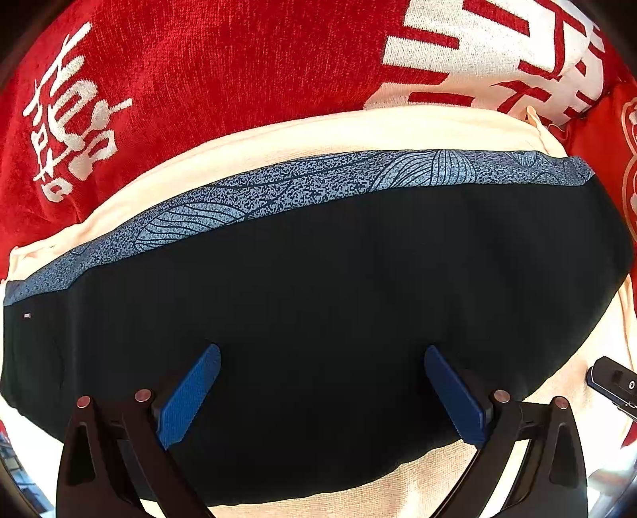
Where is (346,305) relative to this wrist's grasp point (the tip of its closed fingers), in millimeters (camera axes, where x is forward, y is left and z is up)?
(16, -16, 14)

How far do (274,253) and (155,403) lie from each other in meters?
0.117

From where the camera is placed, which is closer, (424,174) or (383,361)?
(383,361)

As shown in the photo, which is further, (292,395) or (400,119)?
(400,119)

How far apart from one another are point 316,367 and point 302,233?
0.282 feet

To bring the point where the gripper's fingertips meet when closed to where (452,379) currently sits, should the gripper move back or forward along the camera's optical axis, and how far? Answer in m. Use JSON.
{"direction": "back", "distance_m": 0.045}

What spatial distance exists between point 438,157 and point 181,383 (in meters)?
0.231

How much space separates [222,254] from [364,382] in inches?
4.87

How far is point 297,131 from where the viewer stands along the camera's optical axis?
0.187 metres

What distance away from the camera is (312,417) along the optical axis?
121 mm

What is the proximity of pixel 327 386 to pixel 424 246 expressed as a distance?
0.110 metres

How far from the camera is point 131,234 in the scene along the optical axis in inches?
6.73

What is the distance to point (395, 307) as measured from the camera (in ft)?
0.472

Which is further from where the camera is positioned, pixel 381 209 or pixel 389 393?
pixel 381 209

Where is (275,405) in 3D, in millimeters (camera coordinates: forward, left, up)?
(125, 26, -78)

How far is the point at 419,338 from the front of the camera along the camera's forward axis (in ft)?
0.444

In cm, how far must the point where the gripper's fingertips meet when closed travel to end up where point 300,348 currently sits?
1.7

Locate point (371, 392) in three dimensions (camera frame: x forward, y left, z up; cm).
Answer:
(12.5, -2.9, -6.9)

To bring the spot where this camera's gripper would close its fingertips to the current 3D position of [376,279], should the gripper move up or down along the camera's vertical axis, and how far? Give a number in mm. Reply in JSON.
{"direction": "up", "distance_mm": 29}

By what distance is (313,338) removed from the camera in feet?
0.458

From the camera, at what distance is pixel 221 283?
0.155m

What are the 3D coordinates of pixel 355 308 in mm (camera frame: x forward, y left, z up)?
(145, -21, -23)

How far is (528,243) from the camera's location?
15.6 centimetres

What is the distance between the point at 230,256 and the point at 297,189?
0.067 metres

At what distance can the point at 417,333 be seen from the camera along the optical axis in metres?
0.137
